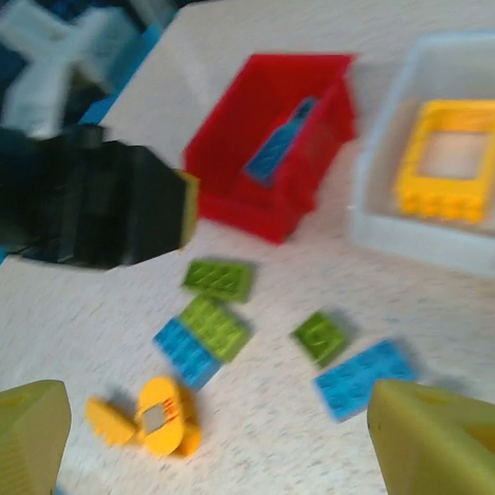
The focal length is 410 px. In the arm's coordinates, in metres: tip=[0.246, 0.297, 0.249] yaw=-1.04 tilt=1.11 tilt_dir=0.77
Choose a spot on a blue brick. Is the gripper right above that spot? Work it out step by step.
Blue brick: pixel (345, 386)
Where the gripper would land: (373, 481)
Offset right in the image ≈ -0.003 m
Offset up in the image ≈ 0.058 m
Image right, in the arm's axes = (cos(yaw), sin(yaw)) = (cos(-1.04), sin(-1.04)) = (0.506, -0.862)
Image up, in the arm's axes = (-sin(yaw), cos(yaw)) = (0.862, 0.506)
Move = offset right × image right + offset up × image up = -0.003 × (0.506, -0.862) + 0.058 × (0.862, 0.506) = (0.048, 0.032) m
New position = tip + move = (0.246, 0.297) + (0.048, 0.032) = (0.294, 0.329) m
Length of the move = √(0.048² + 0.032²) = 0.058 m
Lined up (within 0.02 m)? 0.058 ≥ 0.02, so no
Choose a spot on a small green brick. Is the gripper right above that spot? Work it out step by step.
Small green brick: pixel (220, 333)
Where the gripper would land: (373, 481)
Offset right in the image ≈ -0.099 m
Offset up in the image ≈ 0.116 m
Image right, in the arm's axes = (cos(yaw), sin(yaw)) = (cos(-1.04), sin(-1.04)) = (0.506, -0.862)
Image up, in the arm's axes = (-sin(yaw), cos(yaw)) = (0.862, 0.506)
Move = offset right × image right + offset up × image up = -0.099 × (0.506, -0.862) + 0.116 × (0.862, 0.506) = (0.050, 0.144) m
New position = tip + move = (0.246, 0.297) + (0.050, 0.144) = (0.296, 0.441) m
Length of the move = √(0.050² + 0.144²) = 0.152 m
Lined up (within 0.02 m)? 0.152 ≥ 0.02, so no
